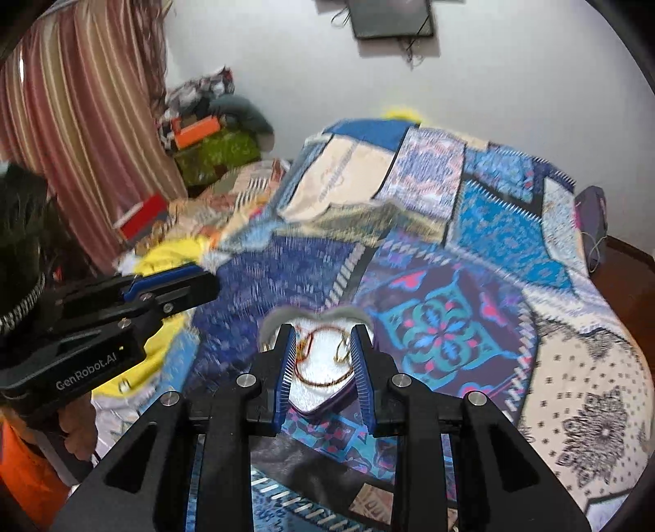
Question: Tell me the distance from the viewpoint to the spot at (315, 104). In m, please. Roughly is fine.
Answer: It's 1.27 m away.

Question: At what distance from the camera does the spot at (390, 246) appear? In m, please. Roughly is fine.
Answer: About 0.28 m from the camera.

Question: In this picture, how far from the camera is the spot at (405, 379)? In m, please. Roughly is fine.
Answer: Around 0.08 m.

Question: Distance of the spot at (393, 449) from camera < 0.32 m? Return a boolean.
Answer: True

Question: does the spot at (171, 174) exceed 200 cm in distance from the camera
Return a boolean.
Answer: False

